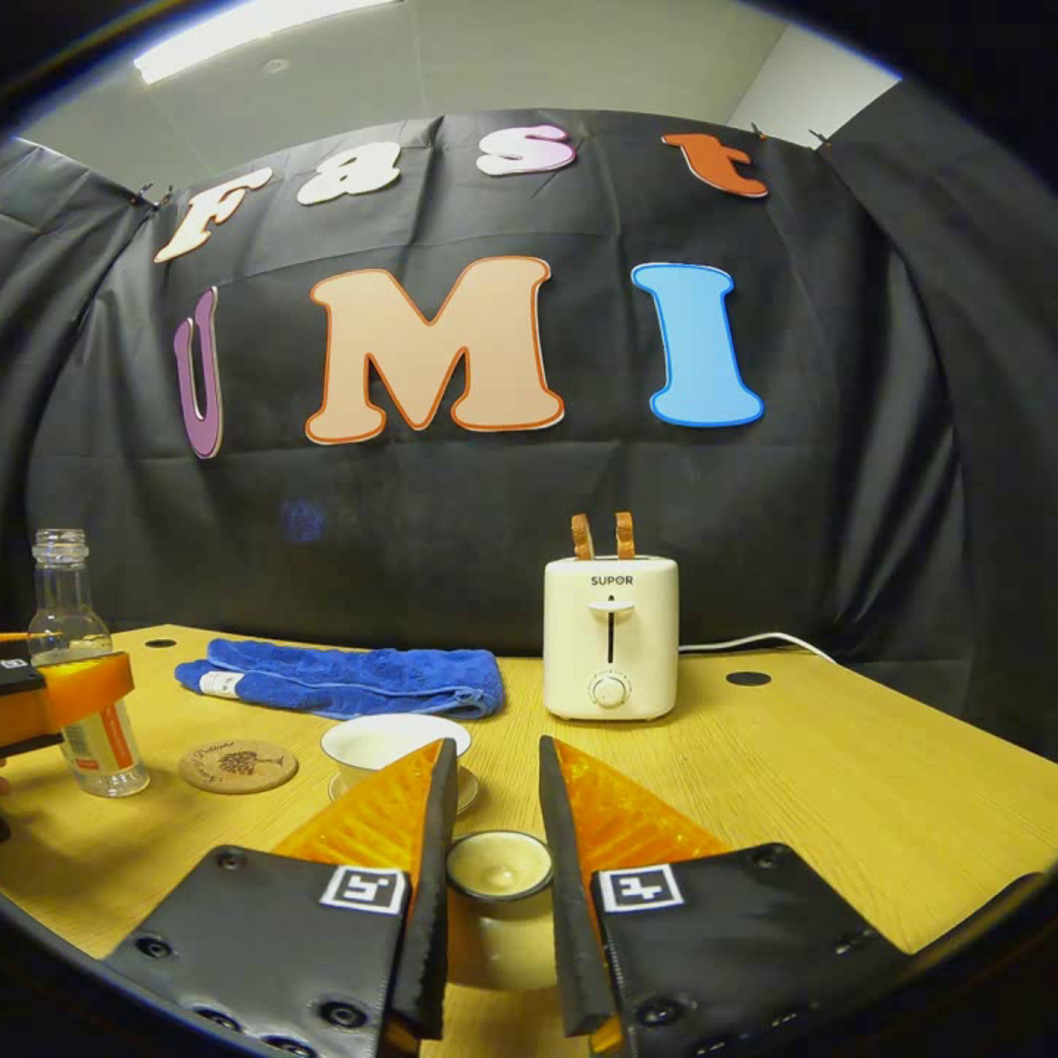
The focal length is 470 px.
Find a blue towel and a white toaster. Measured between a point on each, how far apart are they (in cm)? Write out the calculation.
Blue towel: at (343, 685), depth ~ 43.9 cm
White toaster: at (610, 597), depth ~ 39.0 cm
Offset across the image ~ 27.9 cm
Depth offset = 43.9 - 39.0 = 4.9 cm
Distance = sqrt(offset across the image**2 + depth offset**2) = sqrt(27.9**2 + 4.9**2) = 28.3 cm
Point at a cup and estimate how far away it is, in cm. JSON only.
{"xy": [498, 864], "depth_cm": 8.5}
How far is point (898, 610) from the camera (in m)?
0.515
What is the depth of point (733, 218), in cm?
55.1
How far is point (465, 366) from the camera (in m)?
0.603
